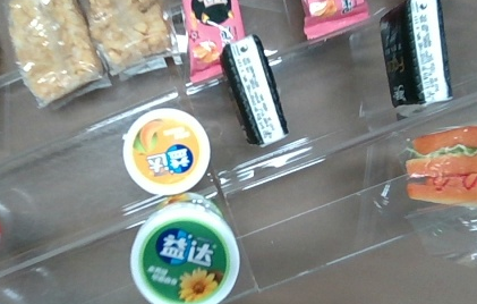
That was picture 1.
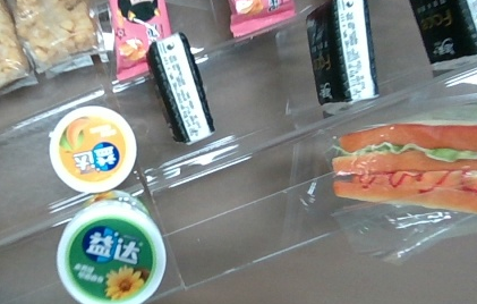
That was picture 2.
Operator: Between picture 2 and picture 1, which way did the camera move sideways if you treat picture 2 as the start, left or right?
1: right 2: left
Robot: 2: left
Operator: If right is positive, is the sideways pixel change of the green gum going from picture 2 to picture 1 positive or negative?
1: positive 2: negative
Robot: 1: positive
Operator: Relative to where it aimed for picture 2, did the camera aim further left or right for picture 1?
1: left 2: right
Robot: 1: left
